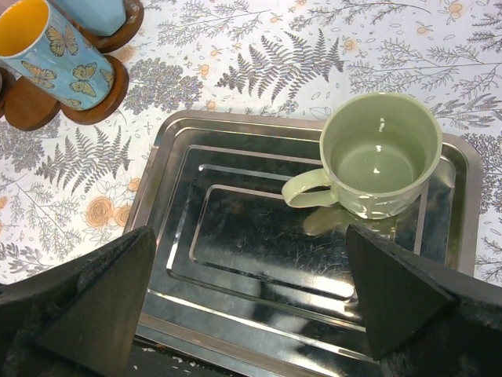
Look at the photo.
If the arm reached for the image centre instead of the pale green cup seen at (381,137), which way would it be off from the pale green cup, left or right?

Left.

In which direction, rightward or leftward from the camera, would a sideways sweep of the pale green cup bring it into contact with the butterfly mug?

Leftward.

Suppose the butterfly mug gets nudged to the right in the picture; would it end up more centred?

Yes.

